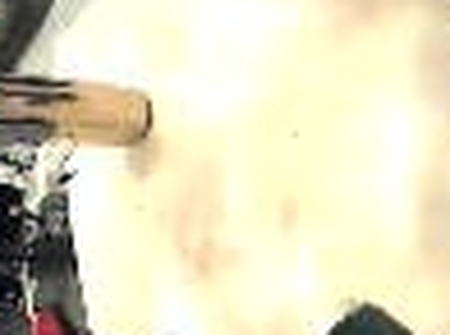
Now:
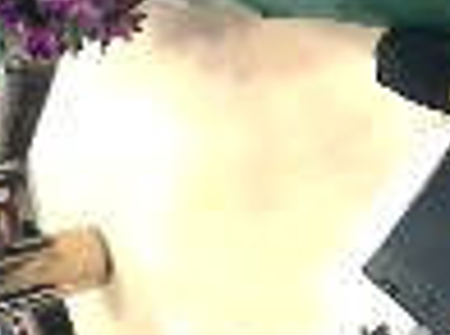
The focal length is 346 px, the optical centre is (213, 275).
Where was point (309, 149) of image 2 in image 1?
[373, 18]
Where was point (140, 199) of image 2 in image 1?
[206, 61]
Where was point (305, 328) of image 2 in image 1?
[356, 134]
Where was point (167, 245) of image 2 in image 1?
[229, 94]
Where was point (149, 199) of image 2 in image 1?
[217, 60]
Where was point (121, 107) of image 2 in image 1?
out of view
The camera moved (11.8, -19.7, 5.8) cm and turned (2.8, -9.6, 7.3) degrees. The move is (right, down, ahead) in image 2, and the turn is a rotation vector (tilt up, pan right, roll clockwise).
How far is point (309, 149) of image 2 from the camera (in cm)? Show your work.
Same point in image 1: (373, 18)
Lens distortion: too large to triangulate
Depth by eye: about 21.8 cm
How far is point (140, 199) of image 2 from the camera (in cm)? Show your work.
Same point in image 1: (206, 61)
Lens distortion: too large to triangulate
Depth by eye: about 40.8 cm
